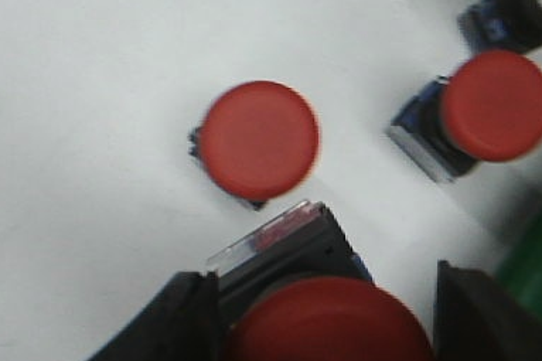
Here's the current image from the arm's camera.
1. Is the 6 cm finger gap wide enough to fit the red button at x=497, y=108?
Yes
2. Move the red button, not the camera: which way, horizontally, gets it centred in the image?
Left
